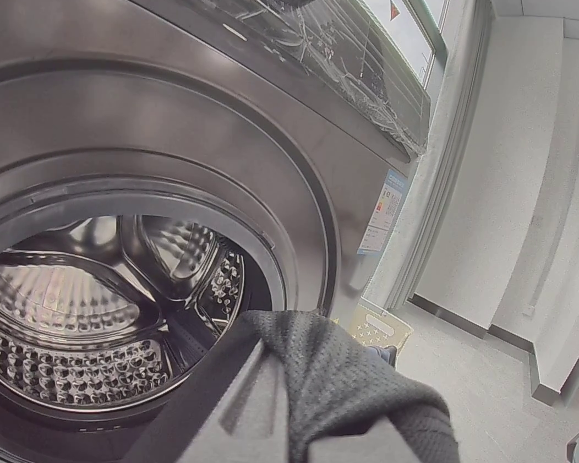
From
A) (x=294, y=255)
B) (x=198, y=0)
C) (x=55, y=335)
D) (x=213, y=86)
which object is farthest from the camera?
(x=55, y=335)

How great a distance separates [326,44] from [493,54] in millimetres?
2753

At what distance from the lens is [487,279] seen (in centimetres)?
189.6

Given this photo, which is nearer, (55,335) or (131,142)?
(131,142)

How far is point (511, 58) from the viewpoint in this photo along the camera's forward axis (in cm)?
174.3

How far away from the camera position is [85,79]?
117 millimetres

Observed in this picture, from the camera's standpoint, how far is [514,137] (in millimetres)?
1774

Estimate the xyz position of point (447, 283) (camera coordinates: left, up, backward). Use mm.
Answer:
(-1228, -446, -2097)

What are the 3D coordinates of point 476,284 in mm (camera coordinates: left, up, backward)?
(-1401, -450, -1943)

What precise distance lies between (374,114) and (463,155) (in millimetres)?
2260

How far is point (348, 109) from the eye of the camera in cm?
24.0

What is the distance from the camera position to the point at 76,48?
10.4cm

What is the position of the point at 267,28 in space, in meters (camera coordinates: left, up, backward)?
(0.015, 0.133, -0.158)

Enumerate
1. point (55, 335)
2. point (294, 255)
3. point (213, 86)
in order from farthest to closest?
point (55, 335) → point (294, 255) → point (213, 86)

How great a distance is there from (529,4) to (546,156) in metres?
1.381

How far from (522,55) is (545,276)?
71.61 inches

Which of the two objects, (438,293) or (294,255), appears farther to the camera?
(438,293)

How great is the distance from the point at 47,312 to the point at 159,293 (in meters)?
0.208

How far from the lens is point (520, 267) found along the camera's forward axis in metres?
1.848

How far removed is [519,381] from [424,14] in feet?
7.865

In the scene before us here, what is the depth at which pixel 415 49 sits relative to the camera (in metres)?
1.580

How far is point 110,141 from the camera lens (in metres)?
0.144

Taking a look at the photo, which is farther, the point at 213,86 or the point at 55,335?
the point at 55,335
